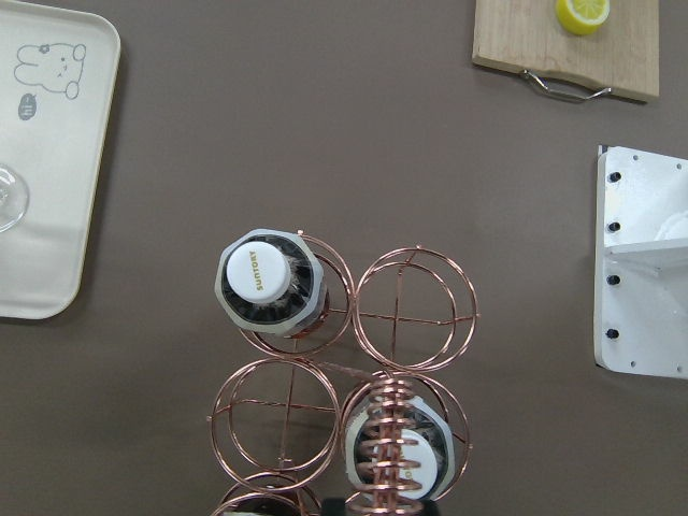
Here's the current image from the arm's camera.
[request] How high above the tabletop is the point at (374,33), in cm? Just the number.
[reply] 0.0
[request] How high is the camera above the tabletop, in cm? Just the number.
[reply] 50.4
